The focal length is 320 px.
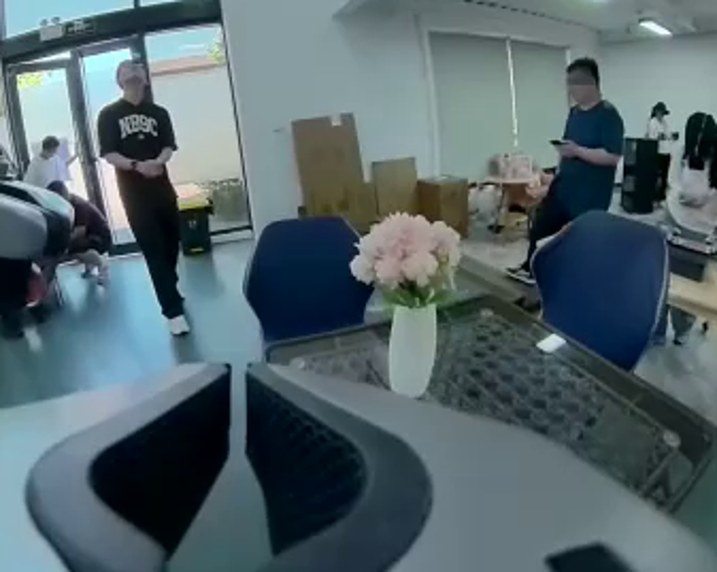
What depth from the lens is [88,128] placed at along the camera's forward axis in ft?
7.534

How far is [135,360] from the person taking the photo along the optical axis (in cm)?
168.0

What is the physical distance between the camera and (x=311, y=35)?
9.145 feet

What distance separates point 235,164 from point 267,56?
4.139 ft

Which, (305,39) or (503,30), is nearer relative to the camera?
(305,39)

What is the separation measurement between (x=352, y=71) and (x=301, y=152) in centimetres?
117.0

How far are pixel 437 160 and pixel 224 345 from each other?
345.8cm

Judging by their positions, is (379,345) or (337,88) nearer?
(379,345)

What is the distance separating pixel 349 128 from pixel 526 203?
96.77 inches

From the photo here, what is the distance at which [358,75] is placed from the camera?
319.3 cm

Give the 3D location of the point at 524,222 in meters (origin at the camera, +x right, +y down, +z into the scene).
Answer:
(2.081, -0.701, 4.034)

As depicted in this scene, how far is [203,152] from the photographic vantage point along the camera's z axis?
118.58 inches

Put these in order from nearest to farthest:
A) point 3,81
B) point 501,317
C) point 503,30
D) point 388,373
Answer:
point 388,373 < point 501,317 < point 3,81 < point 503,30

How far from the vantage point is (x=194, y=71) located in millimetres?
2613

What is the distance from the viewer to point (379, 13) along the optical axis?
9.861 ft

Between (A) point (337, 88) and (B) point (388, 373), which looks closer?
(B) point (388, 373)

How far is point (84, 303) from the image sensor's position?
6.945 ft

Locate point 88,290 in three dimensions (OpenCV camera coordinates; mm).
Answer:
(-2430, 162, 2307)

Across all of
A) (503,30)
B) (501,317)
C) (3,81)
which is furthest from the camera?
(503,30)

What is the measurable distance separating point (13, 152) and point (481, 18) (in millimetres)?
6204

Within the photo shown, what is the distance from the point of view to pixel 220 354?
1836mm

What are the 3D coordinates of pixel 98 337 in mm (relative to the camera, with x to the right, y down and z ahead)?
(-1753, 458, 1802)

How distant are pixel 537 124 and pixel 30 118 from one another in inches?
279.34
